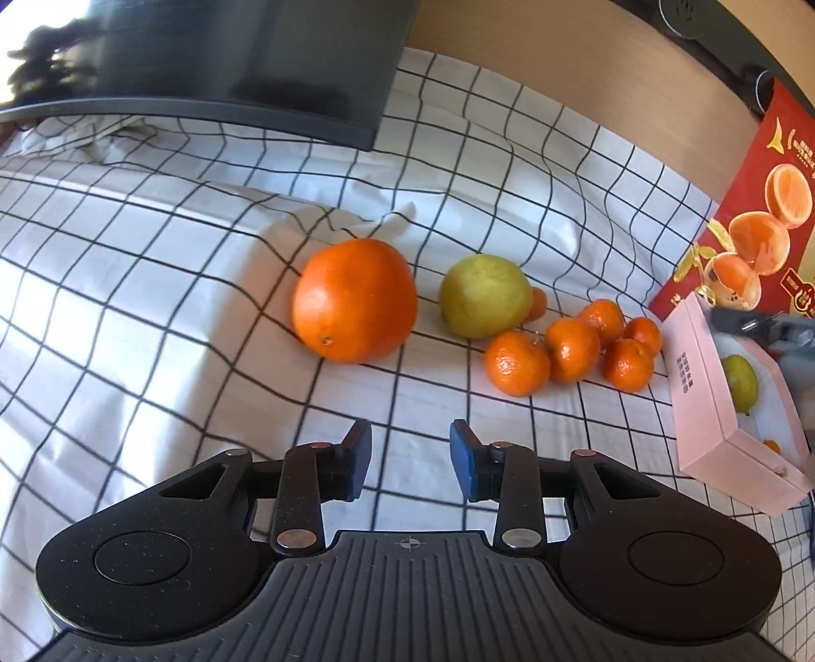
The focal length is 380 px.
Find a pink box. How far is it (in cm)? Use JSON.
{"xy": [720, 449], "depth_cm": 21.7}
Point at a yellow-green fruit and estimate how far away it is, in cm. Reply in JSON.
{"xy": [485, 297], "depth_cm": 24.5}
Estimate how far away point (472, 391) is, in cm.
24.8
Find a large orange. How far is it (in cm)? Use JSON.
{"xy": [355, 302], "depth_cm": 19.0}
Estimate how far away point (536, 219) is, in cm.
34.6
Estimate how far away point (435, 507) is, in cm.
18.7
